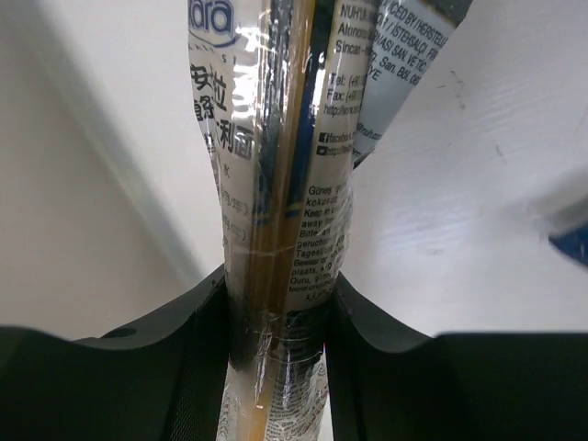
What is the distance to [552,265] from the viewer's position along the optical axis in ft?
0.669

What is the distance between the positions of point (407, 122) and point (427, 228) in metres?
0.066

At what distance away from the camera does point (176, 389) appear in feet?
0.222

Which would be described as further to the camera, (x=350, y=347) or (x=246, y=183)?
(x=246, y=183)

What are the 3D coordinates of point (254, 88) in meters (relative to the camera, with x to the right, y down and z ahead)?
(-0.008, -0.027, 0.073)

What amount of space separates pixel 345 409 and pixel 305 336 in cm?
4.3

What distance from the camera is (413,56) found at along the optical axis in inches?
2.94

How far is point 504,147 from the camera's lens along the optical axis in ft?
0.611

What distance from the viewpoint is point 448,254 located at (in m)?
0.225

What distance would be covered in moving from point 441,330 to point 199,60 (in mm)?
241

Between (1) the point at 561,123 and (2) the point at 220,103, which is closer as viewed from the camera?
(2) the point at 220,103

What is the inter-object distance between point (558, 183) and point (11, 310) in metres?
0.342

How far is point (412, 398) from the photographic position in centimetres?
4.0

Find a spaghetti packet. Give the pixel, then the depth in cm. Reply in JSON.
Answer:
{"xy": [276, 165], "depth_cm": 7.8}

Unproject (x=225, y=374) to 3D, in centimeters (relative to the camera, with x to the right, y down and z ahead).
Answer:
(-2.2, 4.8, 11.5)

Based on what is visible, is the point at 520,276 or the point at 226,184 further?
the point at 520,276

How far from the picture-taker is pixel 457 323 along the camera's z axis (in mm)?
245

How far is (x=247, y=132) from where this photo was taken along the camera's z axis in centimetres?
7.7
